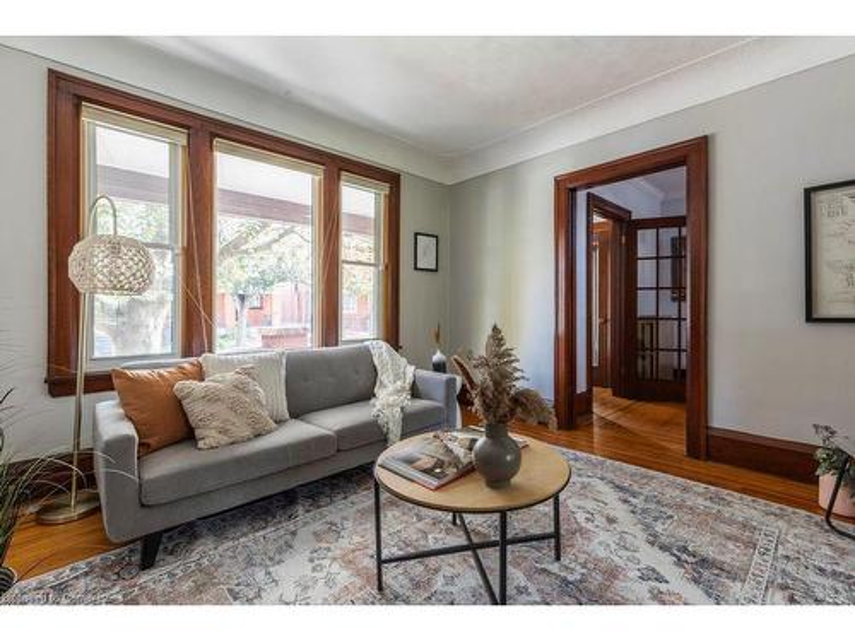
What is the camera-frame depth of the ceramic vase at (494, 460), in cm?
148.7
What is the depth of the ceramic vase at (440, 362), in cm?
379.3
